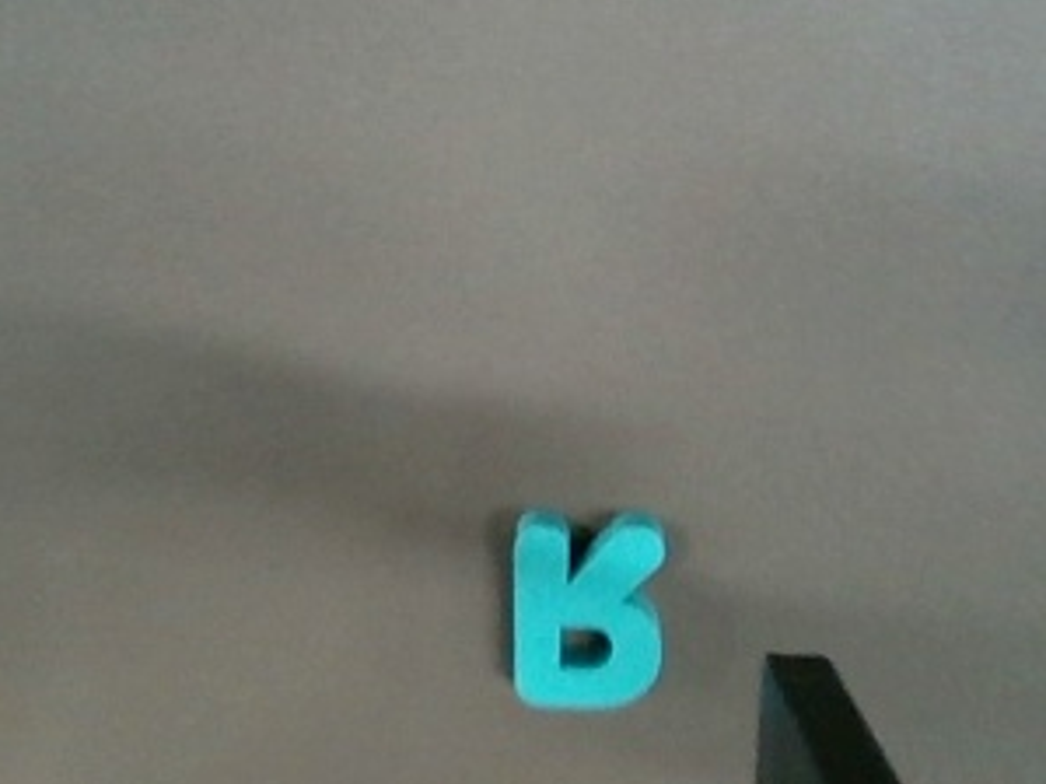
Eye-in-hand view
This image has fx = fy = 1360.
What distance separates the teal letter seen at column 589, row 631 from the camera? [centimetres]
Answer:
Somewhere near 23.8 cm.
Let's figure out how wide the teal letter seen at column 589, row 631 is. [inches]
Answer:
About 0.9 in.
